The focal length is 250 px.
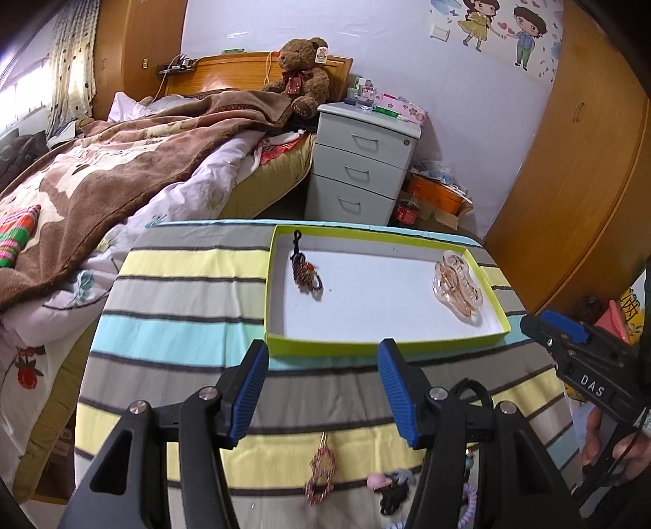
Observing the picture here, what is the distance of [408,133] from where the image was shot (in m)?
0.740

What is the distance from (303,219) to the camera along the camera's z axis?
1161 mm

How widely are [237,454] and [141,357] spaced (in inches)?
4.68

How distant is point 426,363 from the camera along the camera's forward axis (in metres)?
0.222

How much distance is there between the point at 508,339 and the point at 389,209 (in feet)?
2.662

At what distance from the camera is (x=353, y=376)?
8.02 inches

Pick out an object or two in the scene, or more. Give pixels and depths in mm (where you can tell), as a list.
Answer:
- purple coil (470, 509)
- bed (102, 170)
- dark beaded bracelet (306, 273)
- small table (175, 284): 234 mm
- dark hair tie (393, 495)
- wooden wardrobe (590, 170)

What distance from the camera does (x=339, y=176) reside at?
954mm

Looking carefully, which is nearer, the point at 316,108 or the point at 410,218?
the point at 316,108

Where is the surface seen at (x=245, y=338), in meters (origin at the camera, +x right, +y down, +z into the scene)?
(-0.067, 0.052, 0.211)

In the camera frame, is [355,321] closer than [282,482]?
No

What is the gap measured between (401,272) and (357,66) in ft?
4.204

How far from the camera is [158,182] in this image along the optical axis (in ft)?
1.528

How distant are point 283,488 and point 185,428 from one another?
0.424ft

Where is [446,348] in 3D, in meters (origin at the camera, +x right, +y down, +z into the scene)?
(0.125, 0.069, 0.224)

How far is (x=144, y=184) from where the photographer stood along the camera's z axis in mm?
446

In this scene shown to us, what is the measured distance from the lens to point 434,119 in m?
0.995

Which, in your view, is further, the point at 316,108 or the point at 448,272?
the point at 316,108
